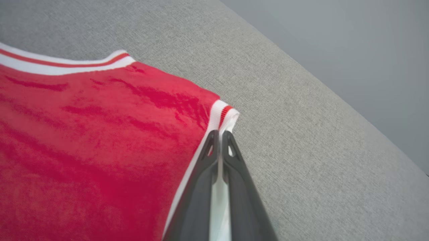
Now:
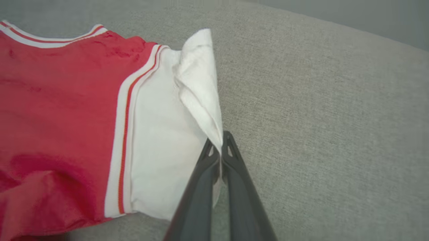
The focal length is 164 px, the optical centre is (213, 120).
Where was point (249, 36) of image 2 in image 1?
[295, 128]
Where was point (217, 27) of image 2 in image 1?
[268, 103]
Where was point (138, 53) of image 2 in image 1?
[180, 112]
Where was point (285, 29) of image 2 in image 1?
[330, 130]
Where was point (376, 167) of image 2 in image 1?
out of view
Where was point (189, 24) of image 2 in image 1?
[241, 89]
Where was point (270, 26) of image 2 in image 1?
[318, 122]
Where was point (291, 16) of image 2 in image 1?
[340, 113]
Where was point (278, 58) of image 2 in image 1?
[315, 166]
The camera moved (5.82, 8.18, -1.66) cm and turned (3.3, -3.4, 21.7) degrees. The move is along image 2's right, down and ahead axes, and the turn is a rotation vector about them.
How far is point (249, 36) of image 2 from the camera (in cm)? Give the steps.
Same point in image 1: (295, 128)
Lens distortion: small
Corrected for the turn = (295, 128) rotated by (-3.3, 3.4, -21.7) degrees = (306, 104)
Disparity in y = 104 - 36 = 68 px
Pixels from centre = 104 - 120 = -16 px
Depth = (focal length * move down - pixels from centre * move ahead) / disparity = (164 * 8.18 - (-16) * (-1.66)) / 68 = (1341.52 - 26.56) / 68 = 1314.96 / 68 = 19.3 cm
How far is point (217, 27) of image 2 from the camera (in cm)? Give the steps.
Same point in image 1: (268, 103)
Lens distortion: small
Corrected for the turn = (268, 103) rotated by (-3.3, 3.4, -21.7) degrees = (270, 91)
Disparity in y = 91 - 27 = 64 px
Pixels from centre = 91 - 120 = -29 px
Depth = (focal length * move down - pixels from centre * move ahead) / disparity = (164 * 8.18 - (-29) * (-1.66)) / 64 = (1341.52 - 48.14) / 64 = 1293.38 / 64 = 20.2 cm
